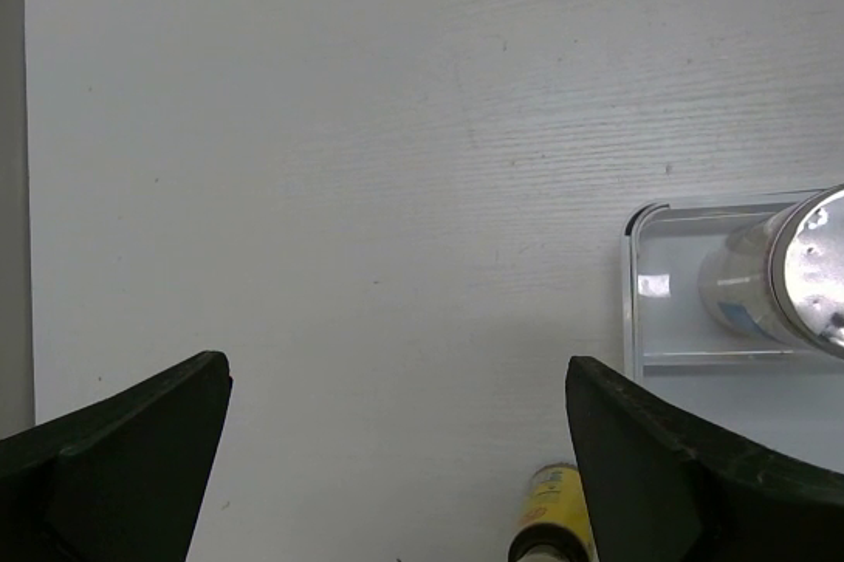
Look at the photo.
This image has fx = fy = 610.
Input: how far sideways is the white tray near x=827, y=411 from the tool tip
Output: Right: 224 millimeters.
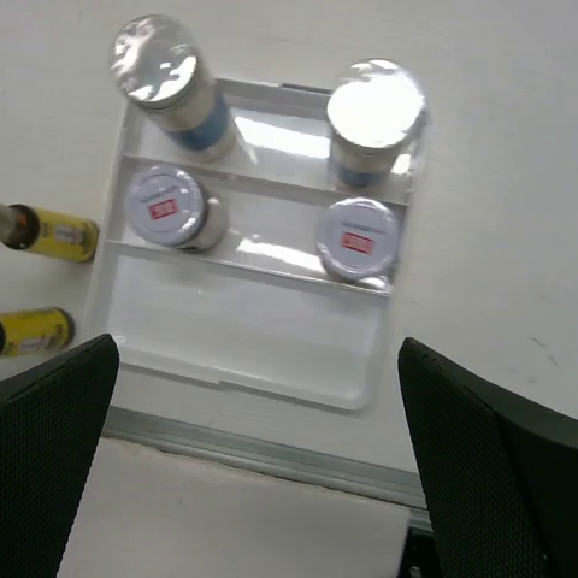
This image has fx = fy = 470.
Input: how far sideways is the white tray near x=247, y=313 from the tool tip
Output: Left: 22 millimeters.
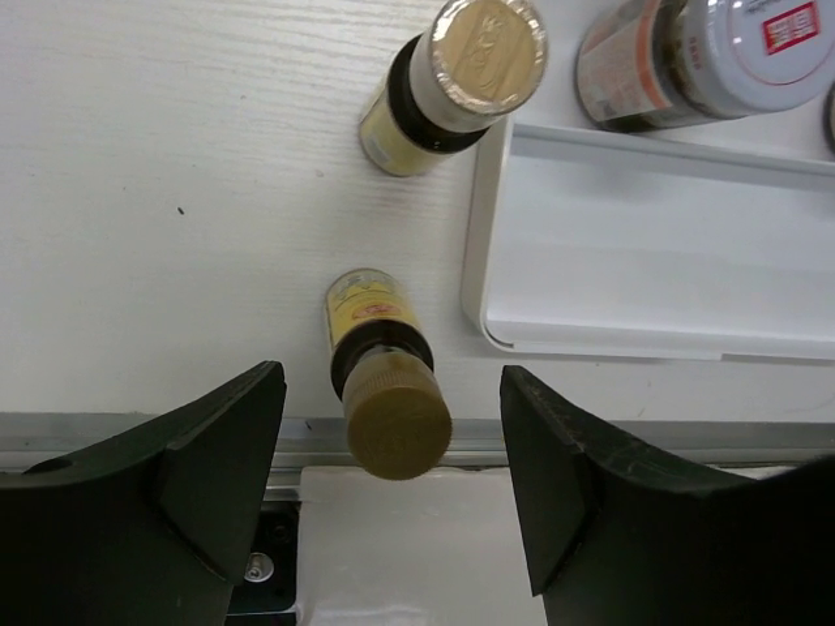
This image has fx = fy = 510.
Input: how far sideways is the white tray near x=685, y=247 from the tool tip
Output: Right: 164 millimeters.
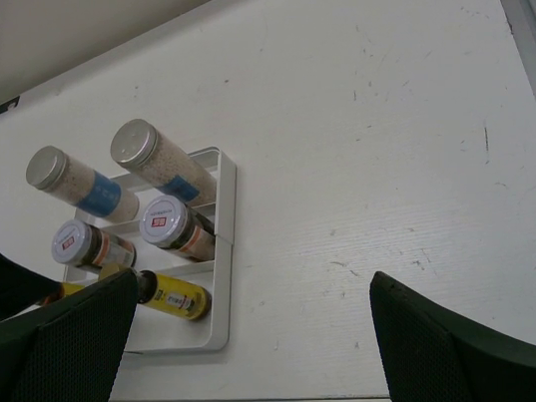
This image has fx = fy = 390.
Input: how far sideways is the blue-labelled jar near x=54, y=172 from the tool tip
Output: Left: 263 millimeters.
